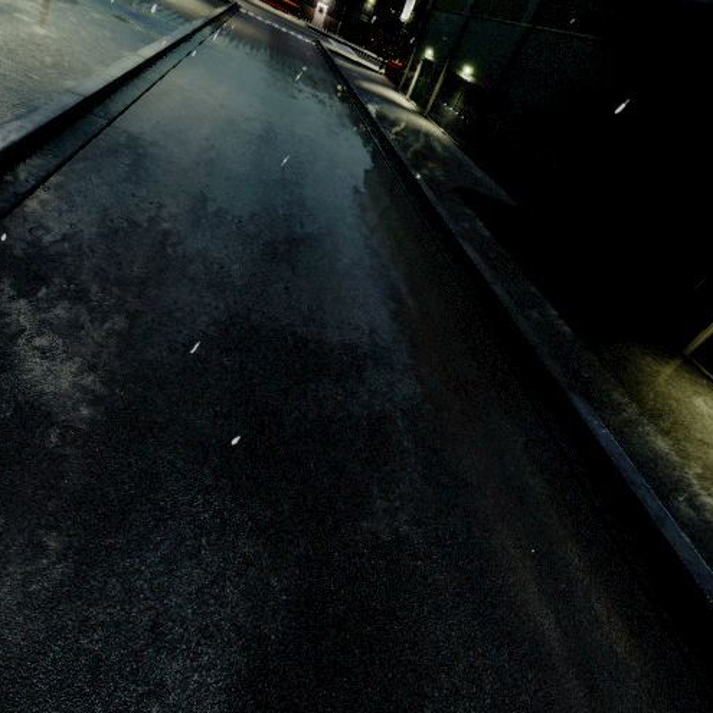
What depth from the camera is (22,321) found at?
12.7 ft

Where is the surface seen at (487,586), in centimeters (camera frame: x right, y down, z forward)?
(104, 185, 361)

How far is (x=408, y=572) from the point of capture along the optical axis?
342cm

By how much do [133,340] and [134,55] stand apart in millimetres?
10885

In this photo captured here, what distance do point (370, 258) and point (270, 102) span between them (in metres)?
9.81

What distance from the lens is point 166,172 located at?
7.58 metres

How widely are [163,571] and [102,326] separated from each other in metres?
2.47

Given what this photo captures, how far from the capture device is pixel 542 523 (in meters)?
4.47

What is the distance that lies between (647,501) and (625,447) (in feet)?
6.72

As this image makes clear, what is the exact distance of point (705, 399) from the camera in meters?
8.83

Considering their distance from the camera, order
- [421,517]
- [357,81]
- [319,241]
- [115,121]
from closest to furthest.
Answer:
[421,517]
[319,241]
[115,121]
[357,81]

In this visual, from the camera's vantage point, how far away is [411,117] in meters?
26.5

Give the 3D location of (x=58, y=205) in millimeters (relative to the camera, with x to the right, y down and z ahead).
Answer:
(-3586, -1797, 5528)

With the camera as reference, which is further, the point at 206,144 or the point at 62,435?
the point at 206,144

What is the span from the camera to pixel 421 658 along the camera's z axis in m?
2.93

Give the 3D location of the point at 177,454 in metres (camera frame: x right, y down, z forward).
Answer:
(-1.37, 0.76, 3.43)

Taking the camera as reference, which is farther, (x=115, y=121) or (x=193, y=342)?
(x=115, y=121)

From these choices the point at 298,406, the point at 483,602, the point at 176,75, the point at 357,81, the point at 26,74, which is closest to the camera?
the point at 483,602

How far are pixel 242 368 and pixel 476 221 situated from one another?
11122mm

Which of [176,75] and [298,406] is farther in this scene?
[176,75]

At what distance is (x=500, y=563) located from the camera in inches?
152

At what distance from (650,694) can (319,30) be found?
6835cm

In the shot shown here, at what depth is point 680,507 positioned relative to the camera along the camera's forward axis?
20.0 ft
